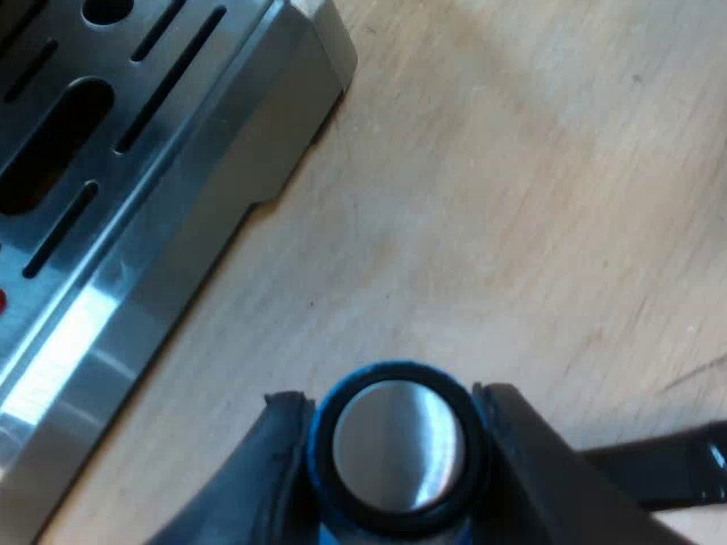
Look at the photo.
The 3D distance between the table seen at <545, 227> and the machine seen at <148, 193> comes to 0.149 meters.
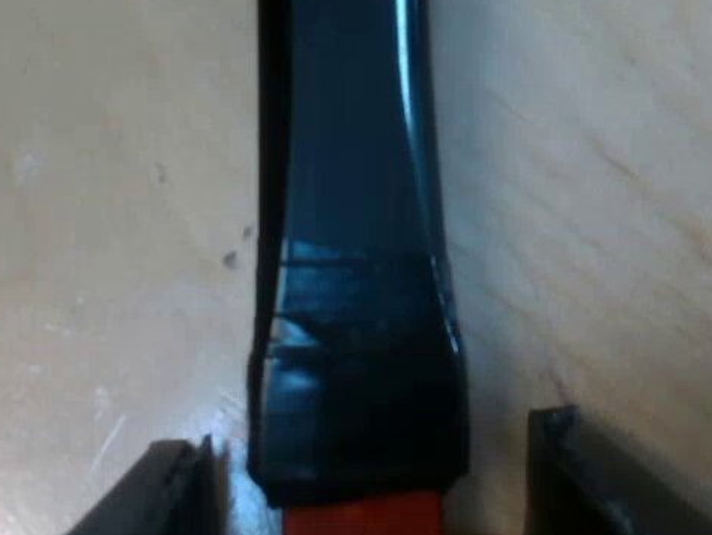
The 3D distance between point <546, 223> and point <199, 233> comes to 0.050 meters.
